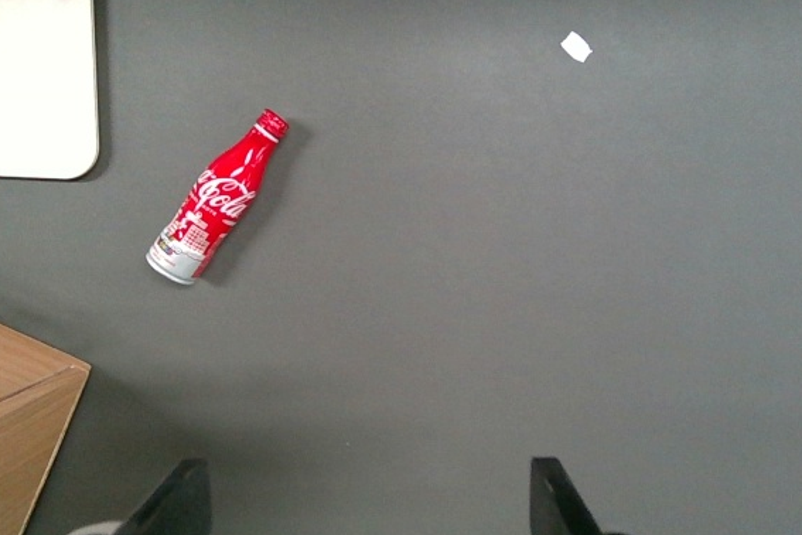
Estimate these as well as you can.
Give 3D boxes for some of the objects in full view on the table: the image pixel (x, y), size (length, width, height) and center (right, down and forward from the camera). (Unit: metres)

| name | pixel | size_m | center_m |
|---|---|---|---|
| red coca-cola bottle | [221, 194] | [0.188, 0.050, 0.048] | [-0.172, -0.068, 0.535] |

